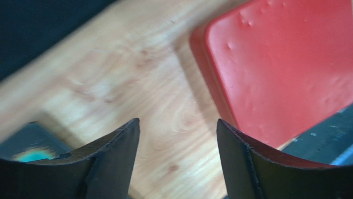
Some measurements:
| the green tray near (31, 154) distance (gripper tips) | 18 cm |
